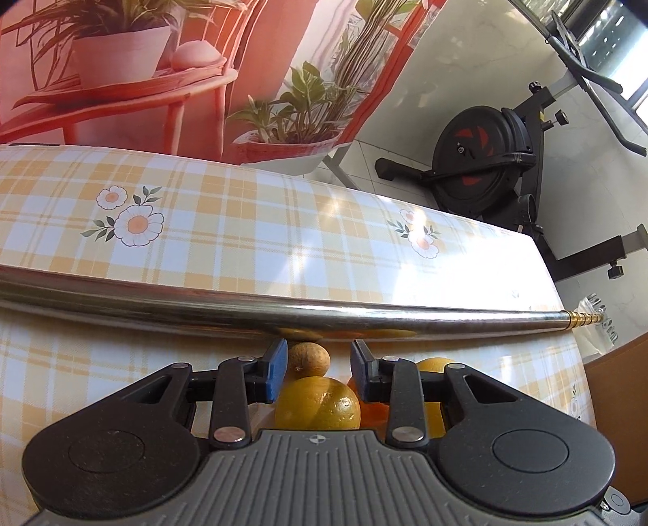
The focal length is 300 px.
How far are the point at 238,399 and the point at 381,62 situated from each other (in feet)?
2.566

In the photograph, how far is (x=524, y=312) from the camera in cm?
27.5

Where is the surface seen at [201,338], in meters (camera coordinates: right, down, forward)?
(-0.071, 0.039, 0.173)

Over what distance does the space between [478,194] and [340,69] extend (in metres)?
0.698

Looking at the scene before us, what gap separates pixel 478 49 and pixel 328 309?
52.23 inches

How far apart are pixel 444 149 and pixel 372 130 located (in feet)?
1.075

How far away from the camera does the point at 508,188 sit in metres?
0.857

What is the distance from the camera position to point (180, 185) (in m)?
0.227

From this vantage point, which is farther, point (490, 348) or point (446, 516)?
point (490, 348)

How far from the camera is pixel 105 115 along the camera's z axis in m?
0.316

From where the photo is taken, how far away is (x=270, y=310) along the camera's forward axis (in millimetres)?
171

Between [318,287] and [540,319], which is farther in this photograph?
[540,319]

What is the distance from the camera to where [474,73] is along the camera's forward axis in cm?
95.8

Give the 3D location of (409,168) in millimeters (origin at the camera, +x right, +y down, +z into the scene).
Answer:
(402, -466, 1232)

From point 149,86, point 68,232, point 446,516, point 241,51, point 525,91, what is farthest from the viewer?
point 525,91

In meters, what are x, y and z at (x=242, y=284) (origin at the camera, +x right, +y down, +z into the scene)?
(-0.052, 0.007, 0.204)

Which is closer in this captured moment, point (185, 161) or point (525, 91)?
point (185, 161)

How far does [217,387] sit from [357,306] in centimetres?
12.6

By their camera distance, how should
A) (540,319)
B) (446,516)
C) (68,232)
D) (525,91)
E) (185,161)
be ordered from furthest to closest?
1. (525,91)
2. (540,319)
3. (185,161)
4. (68,232)
5. (446,516)

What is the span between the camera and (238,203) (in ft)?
0.786

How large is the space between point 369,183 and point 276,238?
1.013 meters

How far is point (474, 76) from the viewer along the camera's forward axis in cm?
96.7

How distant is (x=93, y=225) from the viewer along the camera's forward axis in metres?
0.177
